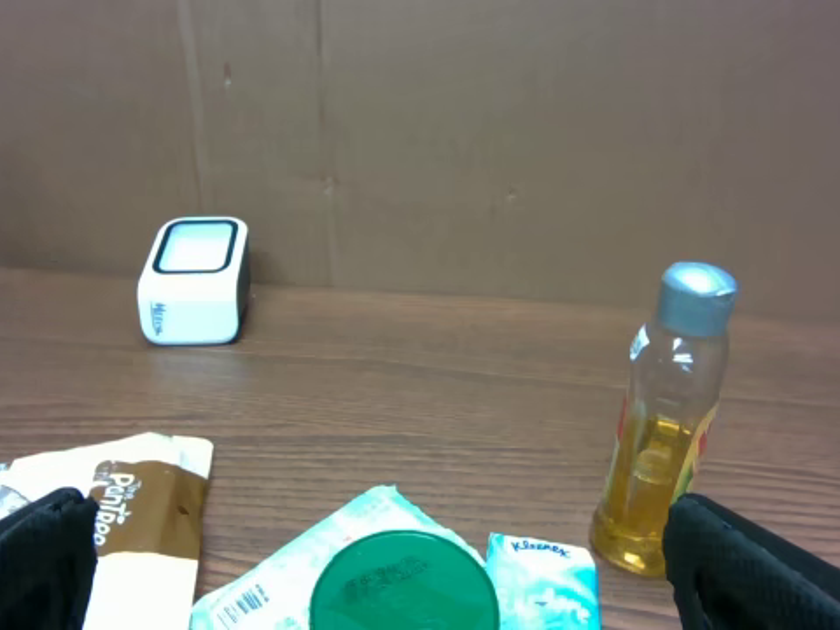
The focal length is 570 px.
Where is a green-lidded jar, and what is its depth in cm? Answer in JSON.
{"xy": [401, 583], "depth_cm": 19.0}
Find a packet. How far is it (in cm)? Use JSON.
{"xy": [541, 571], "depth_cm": 27.0}
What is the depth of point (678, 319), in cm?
25.7
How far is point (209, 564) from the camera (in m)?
0.308
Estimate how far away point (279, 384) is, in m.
0.471
